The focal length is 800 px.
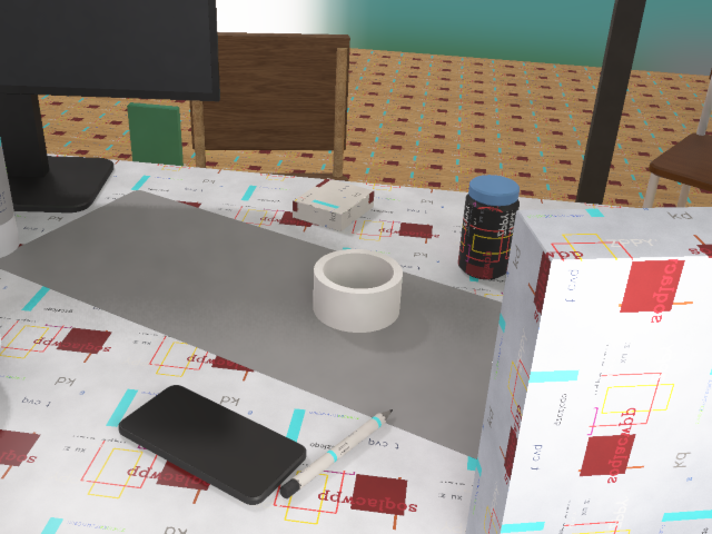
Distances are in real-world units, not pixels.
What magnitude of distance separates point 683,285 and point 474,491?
0.747 feet

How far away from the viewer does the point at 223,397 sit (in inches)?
29.22

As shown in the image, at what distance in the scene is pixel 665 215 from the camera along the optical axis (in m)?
0.478

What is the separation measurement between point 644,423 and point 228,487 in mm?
322

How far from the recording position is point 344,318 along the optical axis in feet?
2.744

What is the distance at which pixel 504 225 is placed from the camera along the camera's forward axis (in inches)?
35.86

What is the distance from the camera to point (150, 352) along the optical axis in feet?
2.619

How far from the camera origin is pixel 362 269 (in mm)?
903

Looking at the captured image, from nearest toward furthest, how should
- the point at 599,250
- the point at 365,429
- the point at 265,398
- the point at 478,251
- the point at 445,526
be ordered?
the point at 599,250, the point at 445,526, the point at 365,429, the point at 265,398, the point at 478,251

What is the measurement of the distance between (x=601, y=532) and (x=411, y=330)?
34.9cm

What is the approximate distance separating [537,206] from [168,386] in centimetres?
61.0

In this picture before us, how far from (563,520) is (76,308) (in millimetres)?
561

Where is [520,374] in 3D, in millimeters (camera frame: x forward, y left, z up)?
(477, -97, -64)

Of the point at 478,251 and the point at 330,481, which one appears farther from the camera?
the point at 478,251

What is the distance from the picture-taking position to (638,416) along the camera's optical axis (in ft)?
1.597

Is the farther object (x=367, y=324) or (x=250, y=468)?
(x=367, y=324)

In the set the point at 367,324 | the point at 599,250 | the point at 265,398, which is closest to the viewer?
the point at 599,250

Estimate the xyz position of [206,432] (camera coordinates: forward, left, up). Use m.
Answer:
(0.689, 0.128, -0.141)

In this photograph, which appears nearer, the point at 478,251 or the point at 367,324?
the point at 367,324

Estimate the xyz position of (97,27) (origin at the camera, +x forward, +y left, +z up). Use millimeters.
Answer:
(1013, 325, 302)

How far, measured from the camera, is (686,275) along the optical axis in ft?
1.438

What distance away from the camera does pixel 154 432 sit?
68.6cm

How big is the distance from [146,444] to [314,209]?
45.1cm
